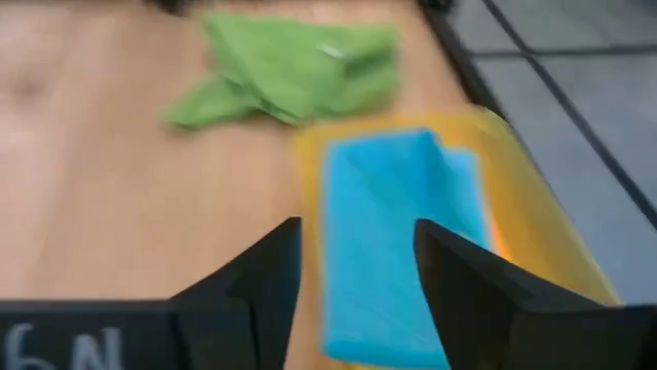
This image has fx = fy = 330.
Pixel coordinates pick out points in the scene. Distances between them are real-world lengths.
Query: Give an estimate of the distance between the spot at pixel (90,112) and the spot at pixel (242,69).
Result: 166 mm
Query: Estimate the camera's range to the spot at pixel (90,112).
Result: 349 mm
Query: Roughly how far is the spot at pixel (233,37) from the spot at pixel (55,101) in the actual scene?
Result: 201 mm
